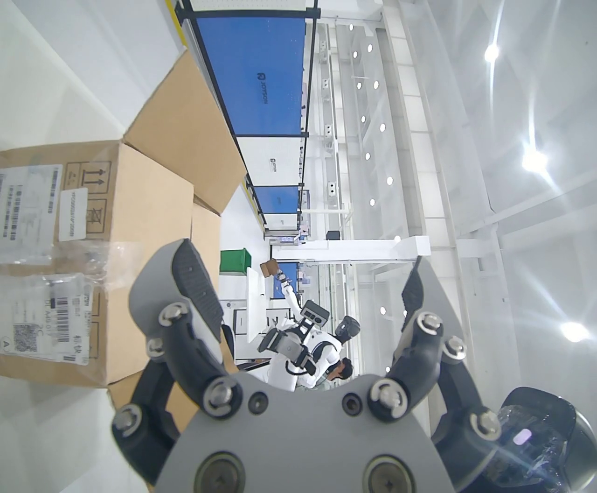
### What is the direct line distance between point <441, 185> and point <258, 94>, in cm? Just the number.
455

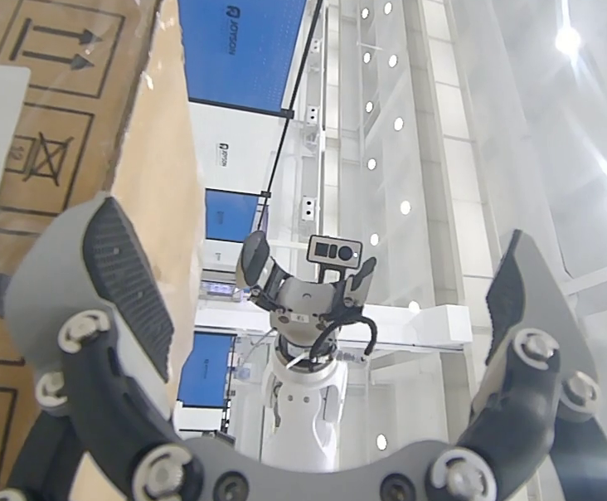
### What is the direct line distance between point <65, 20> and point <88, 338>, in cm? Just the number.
10

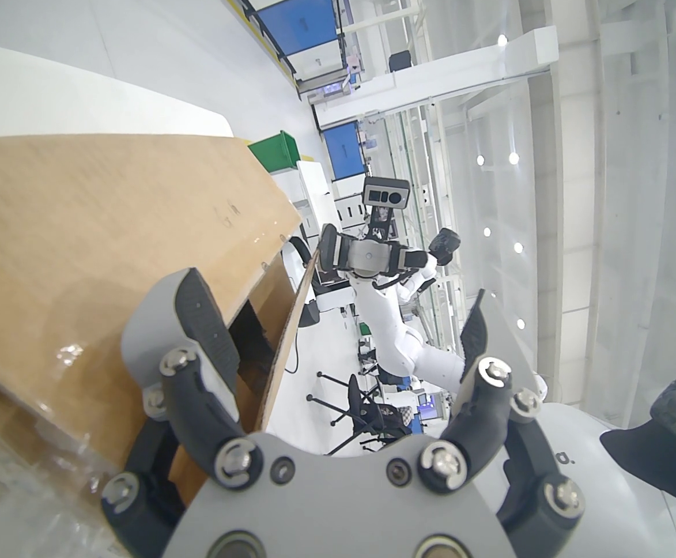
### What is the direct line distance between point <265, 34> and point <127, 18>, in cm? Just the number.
294

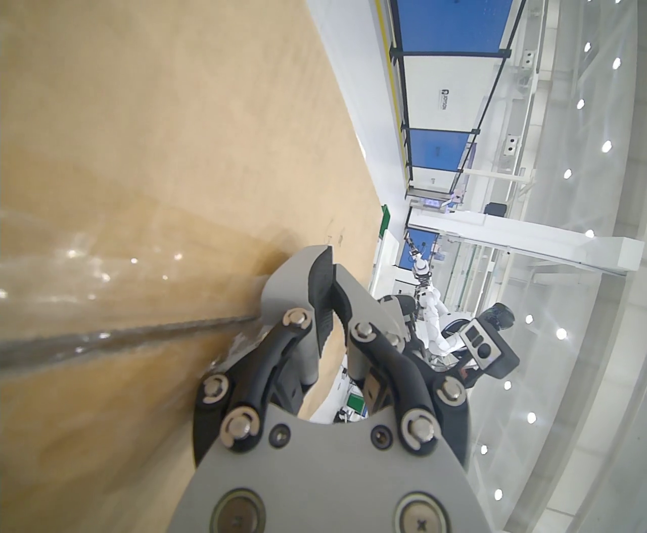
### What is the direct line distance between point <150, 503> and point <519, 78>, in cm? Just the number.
693

